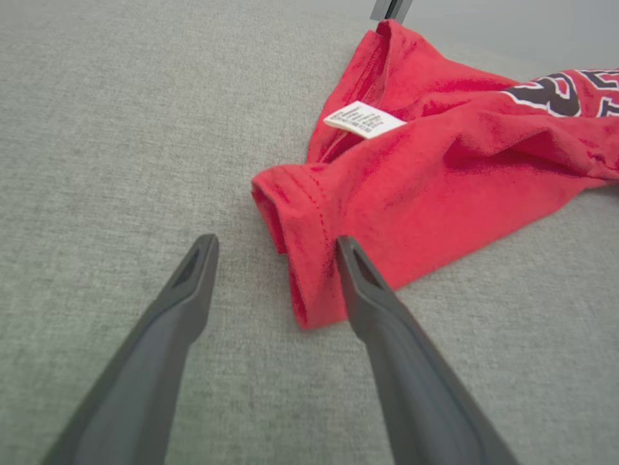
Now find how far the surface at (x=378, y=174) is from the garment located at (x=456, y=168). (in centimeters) about 6 cm
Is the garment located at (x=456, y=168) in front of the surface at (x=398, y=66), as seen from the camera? yes
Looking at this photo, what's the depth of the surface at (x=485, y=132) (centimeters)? about 15 cm
